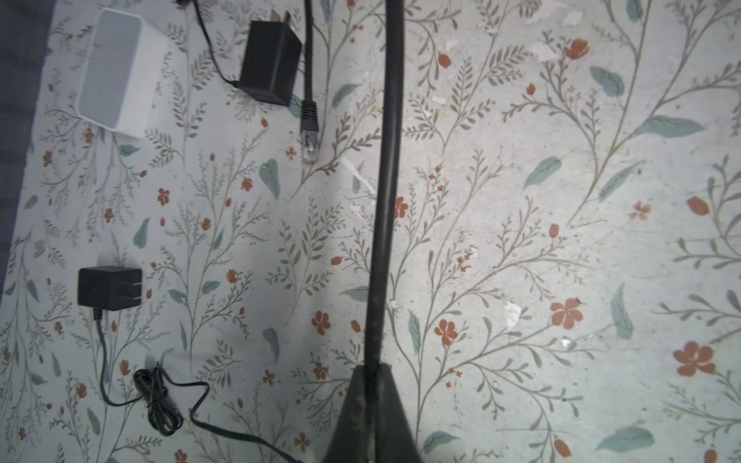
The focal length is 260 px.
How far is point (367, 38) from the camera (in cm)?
20.1
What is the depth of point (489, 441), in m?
0.173
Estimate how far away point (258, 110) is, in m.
0.228
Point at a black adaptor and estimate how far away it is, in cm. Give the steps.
Pixel: (274, 44)
Edge pixels: (245, 51), (297, 63)
Size in the image = √((297 - 245)² + (63 - 51)²) = 53 px
Physical size ≈ 4.0 cm
Distance = focal length × physical size / size in the image = 260 × 4.0 / 53 = 19.6 cm
